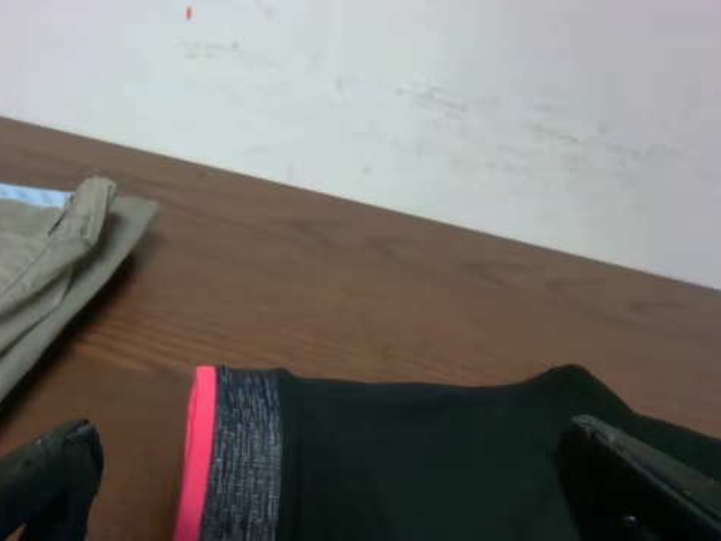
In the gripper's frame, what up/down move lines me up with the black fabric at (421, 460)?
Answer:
It's 15.9 cm down in the gripper's frame.
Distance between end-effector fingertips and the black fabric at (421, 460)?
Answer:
Close to 22.1 cm.
